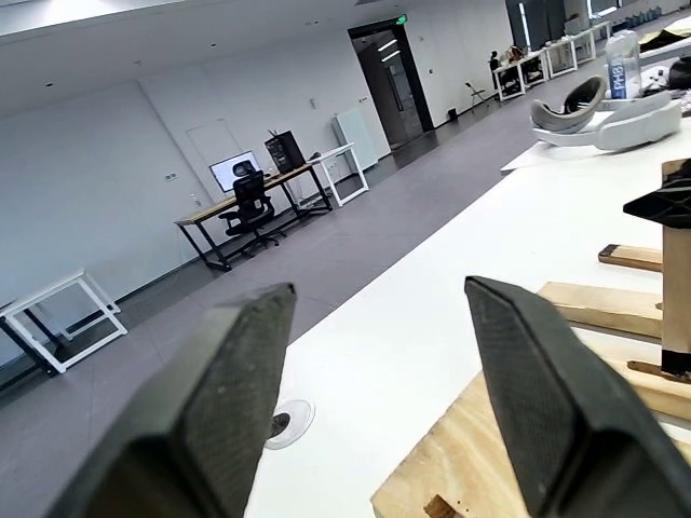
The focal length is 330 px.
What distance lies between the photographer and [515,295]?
74mm

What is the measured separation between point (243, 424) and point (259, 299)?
0.028 metres

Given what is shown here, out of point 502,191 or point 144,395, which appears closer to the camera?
point 144,395

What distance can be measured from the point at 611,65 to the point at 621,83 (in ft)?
0.157

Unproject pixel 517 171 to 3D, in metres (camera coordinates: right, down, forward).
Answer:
(0.358, -0.232, 0.729)

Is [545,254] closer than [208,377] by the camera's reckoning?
No

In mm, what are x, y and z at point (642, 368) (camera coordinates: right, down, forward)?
(194, 63, 221)

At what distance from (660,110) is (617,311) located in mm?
523

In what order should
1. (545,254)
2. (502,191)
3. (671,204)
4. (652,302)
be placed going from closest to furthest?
(671,204) → (652,302) → (545,254) → (502,191)

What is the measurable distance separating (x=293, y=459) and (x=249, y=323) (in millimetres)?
281

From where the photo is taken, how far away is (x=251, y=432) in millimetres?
71

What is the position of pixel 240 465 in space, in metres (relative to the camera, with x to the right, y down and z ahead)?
(-0.024, 0.039, 0.067)

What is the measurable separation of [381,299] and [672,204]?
1.114ft

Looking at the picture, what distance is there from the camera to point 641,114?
57.2 centimetres

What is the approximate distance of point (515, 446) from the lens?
0.071m

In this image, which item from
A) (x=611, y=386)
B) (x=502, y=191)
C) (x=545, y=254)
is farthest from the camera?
(x=502, y=191)

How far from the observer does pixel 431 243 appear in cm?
57.4

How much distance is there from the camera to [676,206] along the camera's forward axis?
0.170 m

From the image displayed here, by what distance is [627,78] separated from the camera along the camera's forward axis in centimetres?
73.0

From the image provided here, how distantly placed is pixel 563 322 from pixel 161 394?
0.250 ft

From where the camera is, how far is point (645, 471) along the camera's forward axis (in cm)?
4.4

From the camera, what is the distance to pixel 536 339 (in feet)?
0.205

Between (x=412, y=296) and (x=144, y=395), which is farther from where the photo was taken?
(x=412, y=296)
